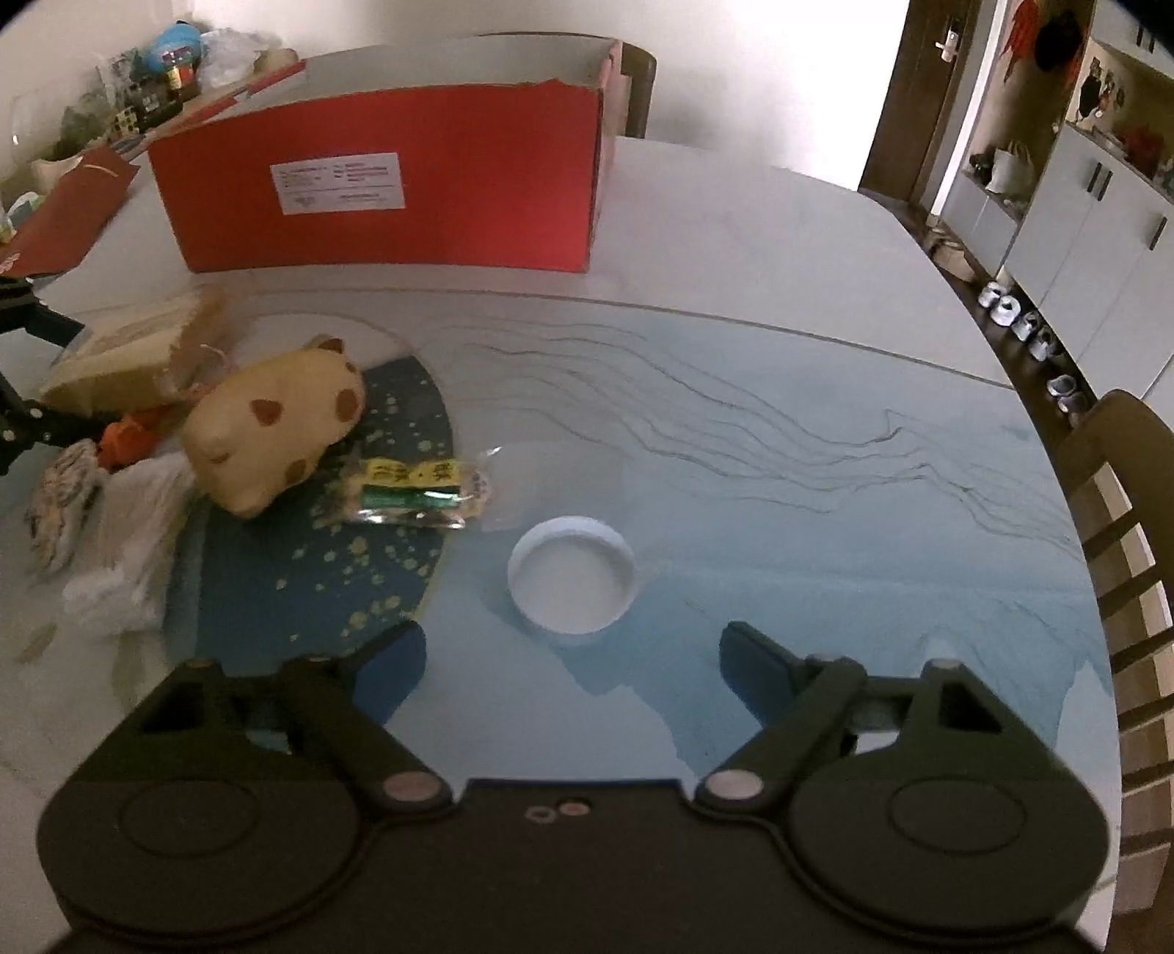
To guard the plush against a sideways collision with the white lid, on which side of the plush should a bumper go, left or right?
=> right
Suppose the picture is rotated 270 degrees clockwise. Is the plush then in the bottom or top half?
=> bottom
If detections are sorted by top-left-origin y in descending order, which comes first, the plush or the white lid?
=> the white lid
